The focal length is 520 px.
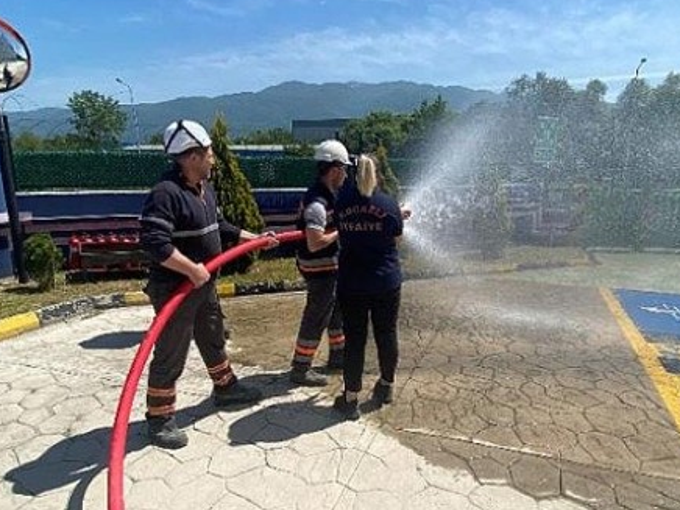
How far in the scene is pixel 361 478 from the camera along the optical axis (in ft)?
10.9

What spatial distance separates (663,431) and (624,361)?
149 cm

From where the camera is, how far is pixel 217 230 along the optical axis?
391 centimetres

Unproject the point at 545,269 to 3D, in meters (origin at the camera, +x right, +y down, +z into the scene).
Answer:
(4.02, 0.28, 9.91)

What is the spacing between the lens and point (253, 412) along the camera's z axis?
13.8 feet

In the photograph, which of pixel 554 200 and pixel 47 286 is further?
pixel 554 200

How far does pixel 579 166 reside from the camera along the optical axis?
2753 centimetres

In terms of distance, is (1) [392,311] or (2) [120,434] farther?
(1) [392,311]

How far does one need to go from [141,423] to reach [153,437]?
16.0 inches

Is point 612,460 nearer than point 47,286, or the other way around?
point 612,460

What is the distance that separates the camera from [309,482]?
3.30 m

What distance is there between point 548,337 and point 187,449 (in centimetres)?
413

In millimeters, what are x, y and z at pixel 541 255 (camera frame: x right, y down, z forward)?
(4498, 0, 11259)

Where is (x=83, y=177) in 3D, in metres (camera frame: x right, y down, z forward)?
(-5.19, -1.58, 11.15)

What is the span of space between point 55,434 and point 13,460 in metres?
0.34

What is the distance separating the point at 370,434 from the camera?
380 cm

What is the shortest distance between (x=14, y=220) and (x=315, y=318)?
6703mm

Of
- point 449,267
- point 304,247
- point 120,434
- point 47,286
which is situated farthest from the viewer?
point 449,267

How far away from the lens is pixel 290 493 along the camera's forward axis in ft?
10.5

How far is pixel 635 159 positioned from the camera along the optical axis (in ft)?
56.4

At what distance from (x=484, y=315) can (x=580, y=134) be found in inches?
1290

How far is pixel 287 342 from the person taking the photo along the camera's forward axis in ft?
19.2

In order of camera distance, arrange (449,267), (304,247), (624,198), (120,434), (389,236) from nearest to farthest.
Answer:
(120,434), (389,236), (304,247), (449,267), (624,198)
